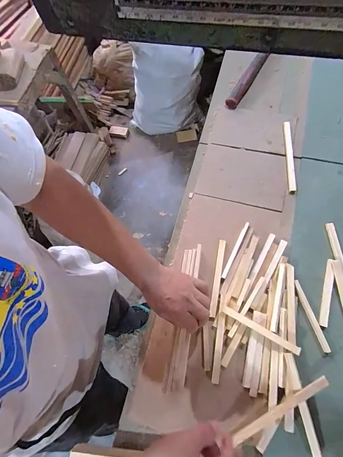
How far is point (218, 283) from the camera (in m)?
0.527
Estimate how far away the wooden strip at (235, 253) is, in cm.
54.8
